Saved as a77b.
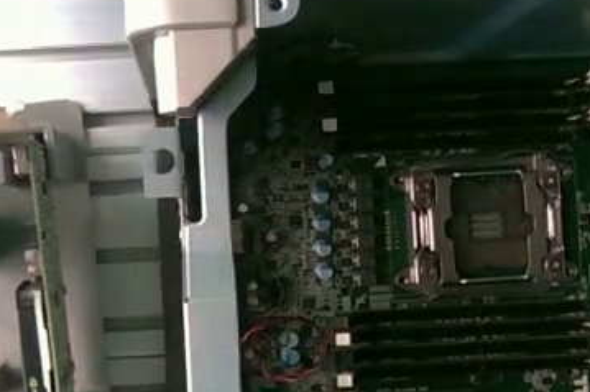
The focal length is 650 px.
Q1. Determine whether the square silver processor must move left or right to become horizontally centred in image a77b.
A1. left

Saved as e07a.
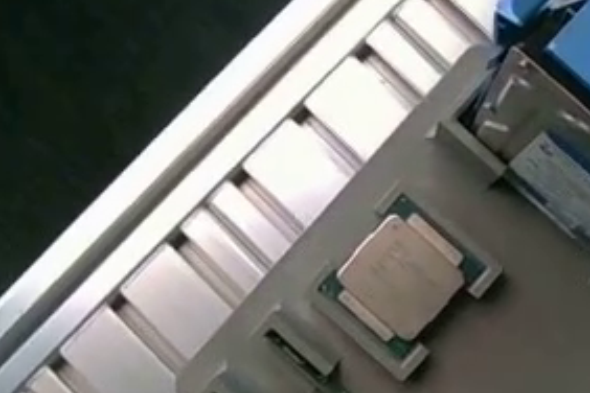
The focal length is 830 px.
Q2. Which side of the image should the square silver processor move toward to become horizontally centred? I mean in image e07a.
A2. left

